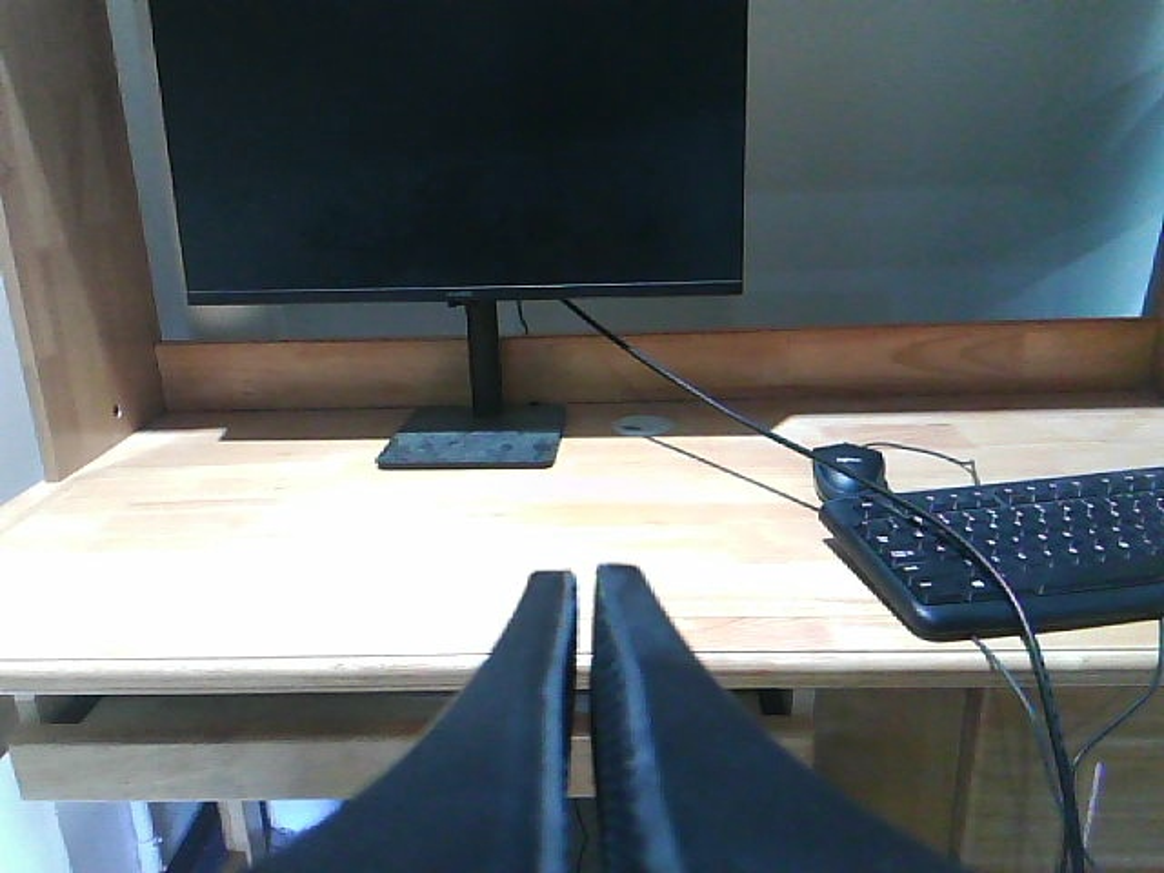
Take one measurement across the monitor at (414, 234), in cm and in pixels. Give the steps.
Actual size ≈ 53.2 cm
Edge pixels: (179, 234), (742, 234)
Apparent size = 742 − 179 = 563 px
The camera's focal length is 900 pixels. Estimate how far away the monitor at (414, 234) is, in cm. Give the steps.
Distance = focal length × actual size / apparent size = 900 × 53.2 / 563 = 85.0 cm
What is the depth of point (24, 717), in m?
0.604
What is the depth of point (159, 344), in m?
1.039
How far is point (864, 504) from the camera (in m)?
0.681
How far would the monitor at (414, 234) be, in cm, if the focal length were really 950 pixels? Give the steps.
Distance = focal length × actual size / apparent size = 950 × 53.2 / 563 = 89.8 cm
